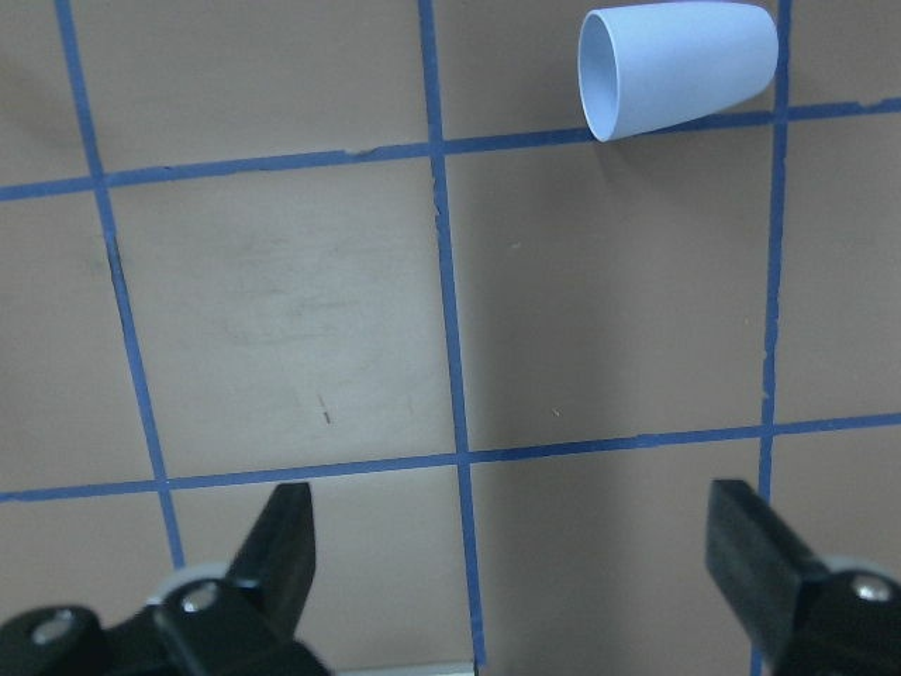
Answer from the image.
**Question:** In the wrist image, what vertical offset does the cup have from the end effector's pointing axis?
[a] up: 15 cm
[b] down: 15 cm
**Answer:** a

**Question:** Tell me whether the cup is left or right of the end effector.
[a] right
[b] left
**Answer:** a

**Question:** I need the approach-axis distance from the fingertips to the cup.
[a] 13 cm
[b] 27 cm
[c] 6 cm
**Answer:** b

